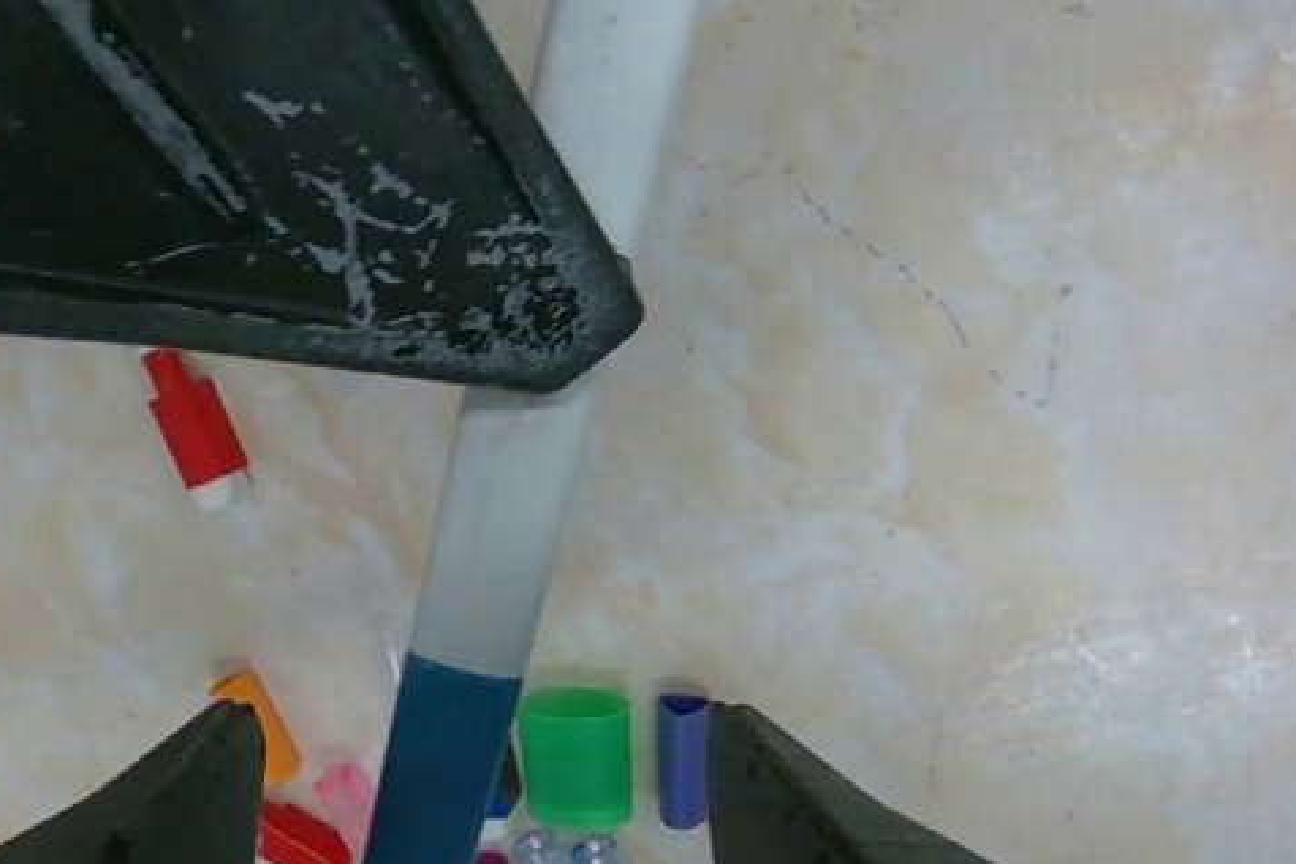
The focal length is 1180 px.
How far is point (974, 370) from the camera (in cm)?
22.9
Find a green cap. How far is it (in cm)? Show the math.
Location: (571, 715)
Opposite edges: (576, 688), (576, 827)
Apparent size = 827 - 688 = 139 px
Real size: about 3.3 cm
Distance = focal length * real size / apparent size = 1180 * 3.3 / 139 = 28.0 cm
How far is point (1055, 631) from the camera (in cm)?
24.1
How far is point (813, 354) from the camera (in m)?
0.238
